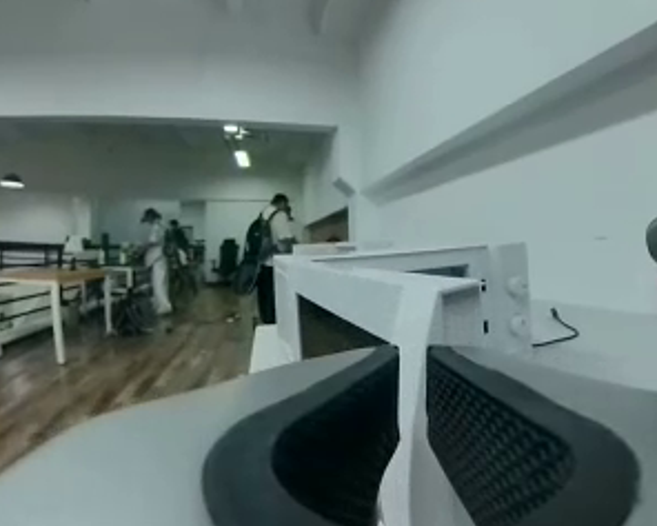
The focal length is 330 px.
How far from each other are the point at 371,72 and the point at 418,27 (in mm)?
893

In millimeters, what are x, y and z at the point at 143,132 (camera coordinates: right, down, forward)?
(-3106, -1956, 5122)

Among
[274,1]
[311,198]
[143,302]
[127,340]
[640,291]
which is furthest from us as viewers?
[311,198]

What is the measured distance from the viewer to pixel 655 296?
2.113ft

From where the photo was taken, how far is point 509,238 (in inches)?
49.39

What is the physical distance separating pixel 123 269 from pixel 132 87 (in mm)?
2535

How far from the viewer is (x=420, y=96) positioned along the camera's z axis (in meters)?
1.60

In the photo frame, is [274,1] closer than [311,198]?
Yes

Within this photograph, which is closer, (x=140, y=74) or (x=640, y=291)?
(x=640, y=291)

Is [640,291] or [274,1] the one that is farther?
[274,1]

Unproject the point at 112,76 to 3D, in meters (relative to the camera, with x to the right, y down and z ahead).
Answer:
(-2.014, -1.503, 2.581)

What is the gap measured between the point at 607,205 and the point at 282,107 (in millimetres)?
2712

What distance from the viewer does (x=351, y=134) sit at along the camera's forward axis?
2941mm

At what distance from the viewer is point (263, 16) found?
2.71 metres

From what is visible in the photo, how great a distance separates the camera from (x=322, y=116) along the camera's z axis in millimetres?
2887

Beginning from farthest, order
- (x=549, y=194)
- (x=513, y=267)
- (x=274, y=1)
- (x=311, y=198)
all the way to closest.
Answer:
(x=311, y=198)
(x=274, y=1)
(x=549, y=194)
(x=513, y=267)

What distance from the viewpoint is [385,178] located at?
228.2 cm

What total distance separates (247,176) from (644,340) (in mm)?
5605

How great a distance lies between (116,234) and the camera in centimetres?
518.5

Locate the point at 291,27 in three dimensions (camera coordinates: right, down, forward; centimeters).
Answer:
(-46.2, -220.5, 277.5)

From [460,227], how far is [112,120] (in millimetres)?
3044

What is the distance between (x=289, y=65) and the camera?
2806mm

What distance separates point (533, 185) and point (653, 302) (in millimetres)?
605
